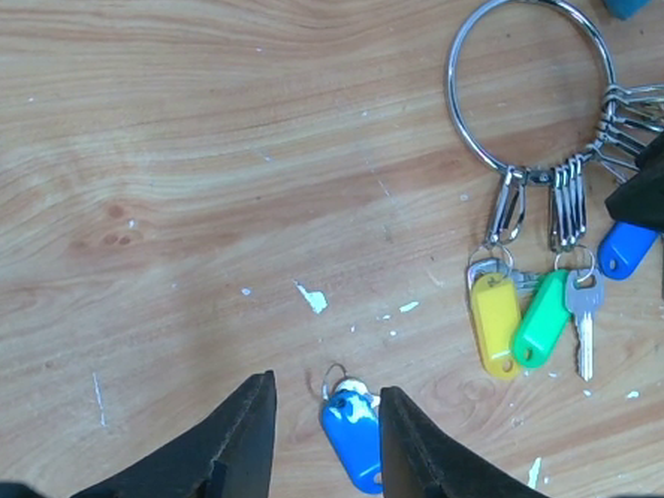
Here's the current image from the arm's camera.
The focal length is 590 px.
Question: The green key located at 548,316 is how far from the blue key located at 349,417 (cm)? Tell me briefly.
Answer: The blue key located at 349,417 and the green key located at 548,316 are 10.2 centimetres apart.

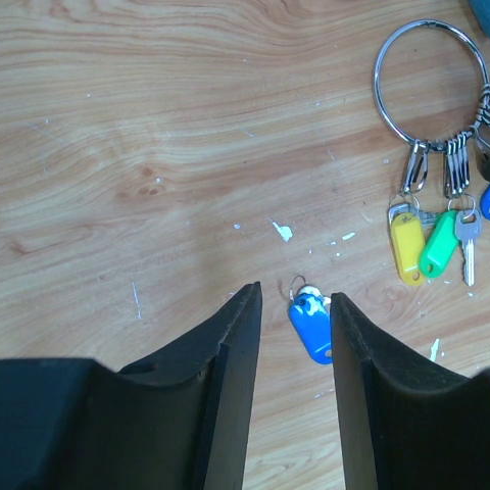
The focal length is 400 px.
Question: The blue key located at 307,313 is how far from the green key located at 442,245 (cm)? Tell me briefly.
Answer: The green key located at 442,245 and the blue key located at 307,313 are 10.1 centimetres apart.

